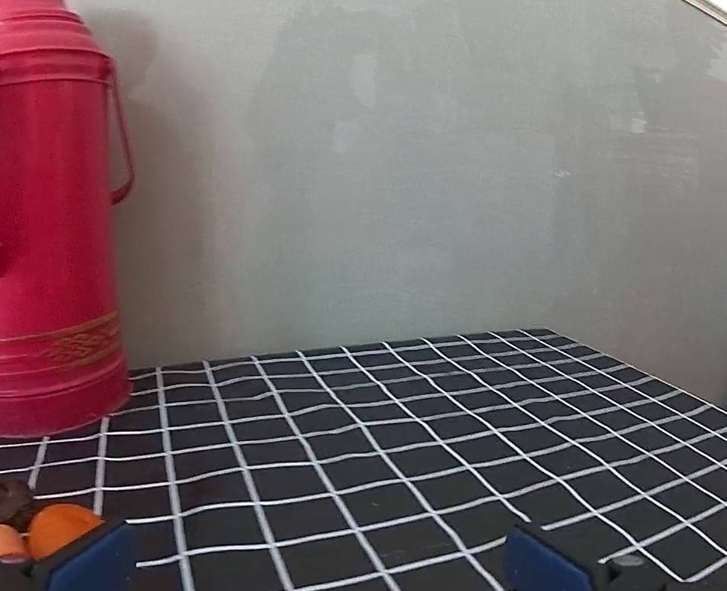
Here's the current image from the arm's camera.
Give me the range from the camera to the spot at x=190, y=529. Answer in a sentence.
The camera is separated from the spot at x=190, y=529 by 10.7 inches.
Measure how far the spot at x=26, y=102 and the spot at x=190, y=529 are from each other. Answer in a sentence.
The spot at x=190, y=529 lies at a distance from the spot at x=26, y=102 of about 11.7 inches.
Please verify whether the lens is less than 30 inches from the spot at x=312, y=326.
yes
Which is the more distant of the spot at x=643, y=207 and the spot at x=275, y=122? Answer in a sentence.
Of the spot at x=643, y=207 and the spot at x=275, y=122, the one sitting further away is the spot at x=643, y=207.
